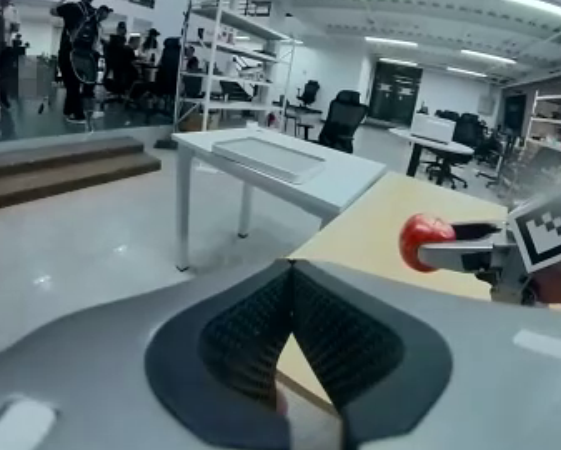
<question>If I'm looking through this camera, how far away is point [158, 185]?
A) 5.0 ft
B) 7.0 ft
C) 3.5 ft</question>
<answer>B) 7.0 ft</answer>
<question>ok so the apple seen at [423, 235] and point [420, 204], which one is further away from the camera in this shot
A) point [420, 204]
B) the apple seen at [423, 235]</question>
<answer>A) point [420, 204]</answer>
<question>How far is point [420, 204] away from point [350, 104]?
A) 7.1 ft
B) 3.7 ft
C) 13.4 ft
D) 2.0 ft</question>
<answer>A) 7.1 ft</answer>
